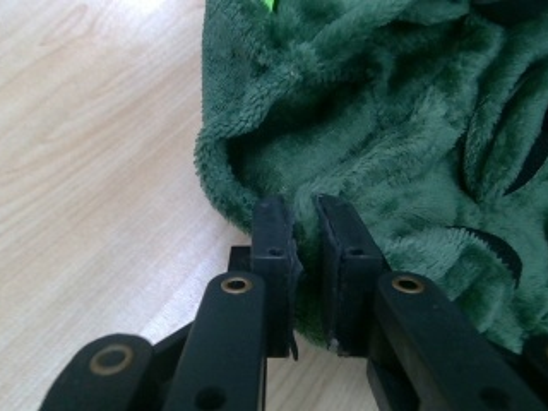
Which one is closer up, the surface at (67, 132) or the green garment at pixel (413, 146)? The green garment at pixel (413, 146).
From the surface at (67, 132), how far is the surface at (386, 208)? No need to be exact. ~16 centimetres.
What's the length of the vector from the surface at (372, 96) to the surface at (29, 209)? No need to be exact. ~16 centimetres.
Not the pixel distance, the real one: how far is the surface at (71, 286) from the green garment at pixel (413, 146)? No need to be exact. ~15 centimetres.
At what distance from the camera does the surface at (154, 84) appear? No need to be exact. ~20 centimetres.
